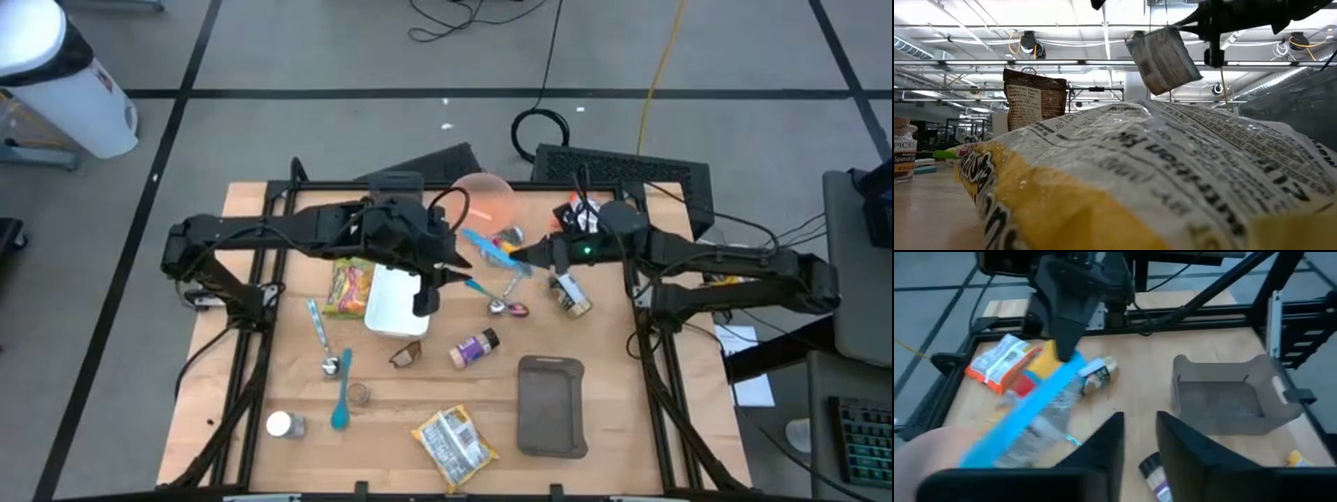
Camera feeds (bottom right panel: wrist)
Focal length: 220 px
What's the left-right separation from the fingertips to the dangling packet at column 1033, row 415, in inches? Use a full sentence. Measured left/right from the fingertips, the dangling packet at column 1033, row 415 sits 2.9 inches to the left.
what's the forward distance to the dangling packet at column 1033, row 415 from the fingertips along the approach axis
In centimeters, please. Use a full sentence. The remaining forward travel before the fingers are even with the dangling packet at column 1033, row 415 is 5.3 centimeters.
